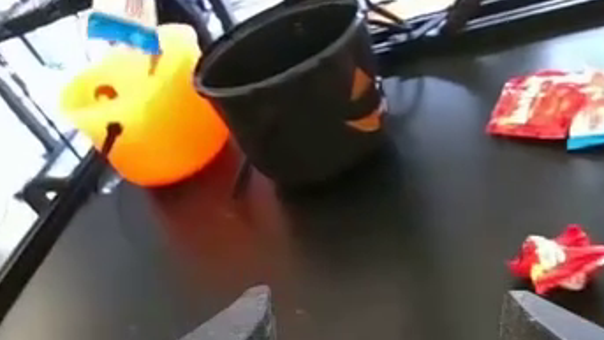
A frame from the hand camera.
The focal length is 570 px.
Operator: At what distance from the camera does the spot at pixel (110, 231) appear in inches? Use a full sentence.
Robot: The distance from the camera to the spot at pixel (110, 231) is 26.3 inches.
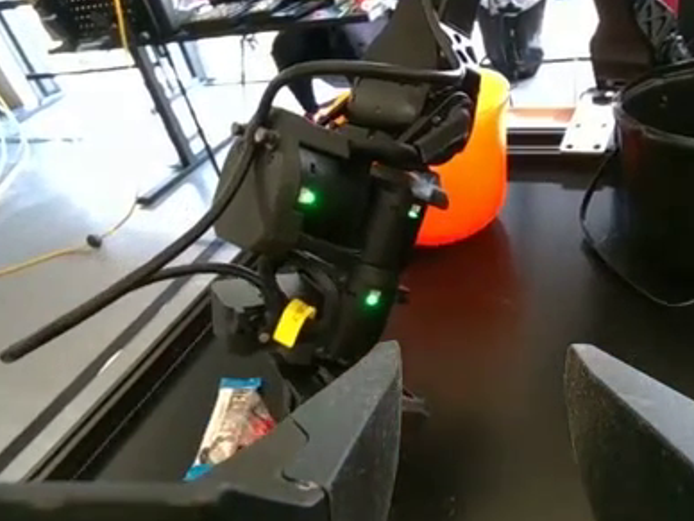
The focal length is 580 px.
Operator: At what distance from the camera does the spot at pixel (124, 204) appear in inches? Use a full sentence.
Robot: The distance from the camera to the spot at pixel (124, 204) is 119.3 inches.
